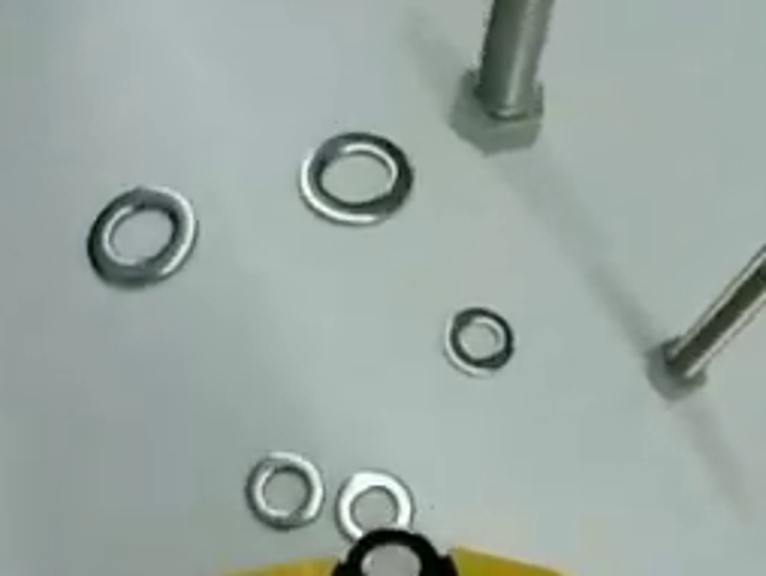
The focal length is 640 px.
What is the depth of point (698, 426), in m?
0.156
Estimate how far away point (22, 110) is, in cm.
22.9
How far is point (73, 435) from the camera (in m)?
0.160
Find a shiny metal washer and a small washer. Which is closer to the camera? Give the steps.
Shiny metal washer: pixel (354, 146), depth ≈ 20.9 cm
Small washer: pixel (281, 462), depth ≈ 15.6 cm
Compare the depths: 15.6 < 20.9
Closer to the camera: small washer
